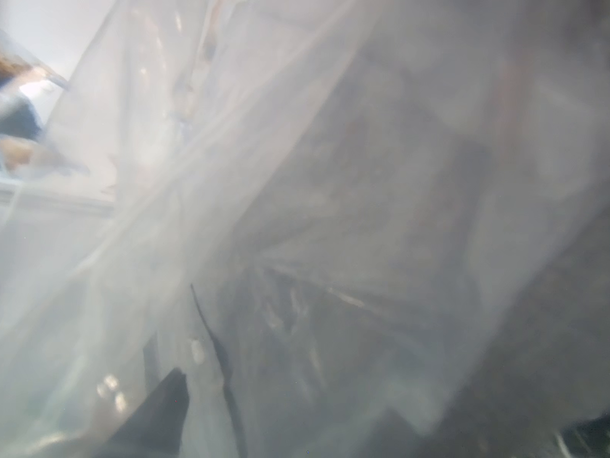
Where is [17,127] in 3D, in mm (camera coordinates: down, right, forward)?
(-167, -505, 390)

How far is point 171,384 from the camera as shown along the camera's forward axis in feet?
0.23

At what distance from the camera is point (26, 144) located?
421mm

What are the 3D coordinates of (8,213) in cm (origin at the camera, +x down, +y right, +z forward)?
(-3.3, -65.2, 48.4)

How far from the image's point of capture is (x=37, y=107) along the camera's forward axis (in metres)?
0.37

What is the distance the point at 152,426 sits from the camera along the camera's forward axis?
0.198 feet

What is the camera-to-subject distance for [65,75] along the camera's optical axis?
0.34 m

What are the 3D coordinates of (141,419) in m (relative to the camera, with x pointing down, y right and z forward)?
(0.044, -0.040, 0.058)

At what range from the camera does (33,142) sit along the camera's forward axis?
16.59 inches

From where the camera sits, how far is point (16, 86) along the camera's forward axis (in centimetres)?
33.6

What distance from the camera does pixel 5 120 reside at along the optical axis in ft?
1.23

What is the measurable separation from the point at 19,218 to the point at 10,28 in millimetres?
391

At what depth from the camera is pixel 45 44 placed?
30.6cm
